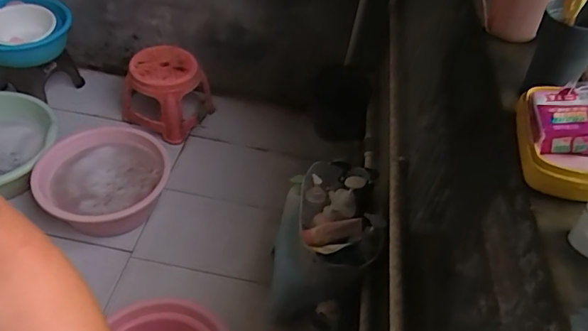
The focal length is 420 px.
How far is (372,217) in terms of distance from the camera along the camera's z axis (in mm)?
1001

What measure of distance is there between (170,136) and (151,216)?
32.6cm

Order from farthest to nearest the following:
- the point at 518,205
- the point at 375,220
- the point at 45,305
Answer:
the point at 375,220
the point at 518,205
the point at 45,305

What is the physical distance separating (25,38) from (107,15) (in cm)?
28.6

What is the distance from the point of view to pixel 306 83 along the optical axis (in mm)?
1700

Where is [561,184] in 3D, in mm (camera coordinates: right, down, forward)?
(257, 18, 409)

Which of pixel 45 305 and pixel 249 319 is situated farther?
pixel 249 319

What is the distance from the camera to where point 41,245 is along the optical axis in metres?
0.336

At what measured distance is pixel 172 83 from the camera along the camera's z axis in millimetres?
1488

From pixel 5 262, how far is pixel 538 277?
0.443 meters

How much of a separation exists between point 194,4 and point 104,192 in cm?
73.7

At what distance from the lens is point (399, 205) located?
2.943ft

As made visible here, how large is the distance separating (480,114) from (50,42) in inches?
59.30

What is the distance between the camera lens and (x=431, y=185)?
767 mm

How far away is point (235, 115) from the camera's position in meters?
1.800

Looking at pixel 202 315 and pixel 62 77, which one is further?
pixel 62 77

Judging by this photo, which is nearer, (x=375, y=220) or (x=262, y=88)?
(x=375, y=220)

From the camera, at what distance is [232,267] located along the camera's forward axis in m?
1.357

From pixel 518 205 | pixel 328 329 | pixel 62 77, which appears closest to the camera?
pixel 518 205

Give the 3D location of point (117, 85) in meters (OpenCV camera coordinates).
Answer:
(-0.725, -0.328, 1.745)

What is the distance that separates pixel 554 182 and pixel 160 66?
1350mm

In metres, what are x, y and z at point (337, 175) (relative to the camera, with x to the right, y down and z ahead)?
(0.117, 0.026, 1.135)

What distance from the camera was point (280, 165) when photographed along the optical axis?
5.272 feet
